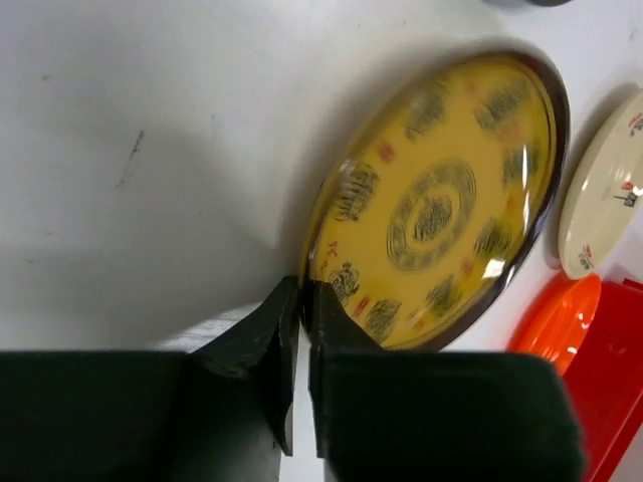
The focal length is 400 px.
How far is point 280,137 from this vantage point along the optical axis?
0.412 feet

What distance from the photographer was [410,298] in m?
0.192

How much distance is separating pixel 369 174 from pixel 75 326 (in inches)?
4.16

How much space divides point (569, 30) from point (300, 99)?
0.174 meters

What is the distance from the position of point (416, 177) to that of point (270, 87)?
7.2 cm

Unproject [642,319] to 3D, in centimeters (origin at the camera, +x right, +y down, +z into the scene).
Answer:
(33.4, 7.8, 40.6)

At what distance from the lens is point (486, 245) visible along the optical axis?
21.2 centimetres

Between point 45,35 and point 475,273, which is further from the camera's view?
point 475,273

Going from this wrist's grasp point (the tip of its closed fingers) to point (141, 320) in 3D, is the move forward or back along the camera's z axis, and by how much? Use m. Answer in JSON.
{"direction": "back", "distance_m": 0.030}

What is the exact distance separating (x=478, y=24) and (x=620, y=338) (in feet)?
1.334

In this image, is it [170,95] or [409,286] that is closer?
[170,95]

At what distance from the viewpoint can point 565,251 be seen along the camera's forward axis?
29.3cm

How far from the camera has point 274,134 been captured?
124mm

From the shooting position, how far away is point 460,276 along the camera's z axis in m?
0.211

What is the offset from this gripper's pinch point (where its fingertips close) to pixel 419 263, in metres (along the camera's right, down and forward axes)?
(0.052, -0.008, 0.036)

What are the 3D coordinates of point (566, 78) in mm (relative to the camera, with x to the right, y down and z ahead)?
(140, -95, 224)

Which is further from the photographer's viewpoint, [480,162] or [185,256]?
[480,162]

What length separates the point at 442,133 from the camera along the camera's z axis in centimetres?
16.0

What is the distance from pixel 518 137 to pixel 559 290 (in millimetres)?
191

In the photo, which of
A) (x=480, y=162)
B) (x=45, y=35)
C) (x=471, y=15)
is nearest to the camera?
(x=45, y=35)

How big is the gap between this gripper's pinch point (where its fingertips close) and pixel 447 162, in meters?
0.081

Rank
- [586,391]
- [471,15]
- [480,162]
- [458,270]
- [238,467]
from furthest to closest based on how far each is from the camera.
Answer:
[586,391] → [458,270] → [480,162] → [471,15] → [238,467]

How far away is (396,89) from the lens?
0.146 metres

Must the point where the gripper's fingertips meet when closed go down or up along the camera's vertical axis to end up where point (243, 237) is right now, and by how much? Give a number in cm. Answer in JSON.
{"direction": "up", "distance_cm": 1.9}

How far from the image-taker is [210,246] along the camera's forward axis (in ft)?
0.409

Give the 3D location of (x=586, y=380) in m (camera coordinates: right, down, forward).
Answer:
(0.293, 0.150, 0.432)
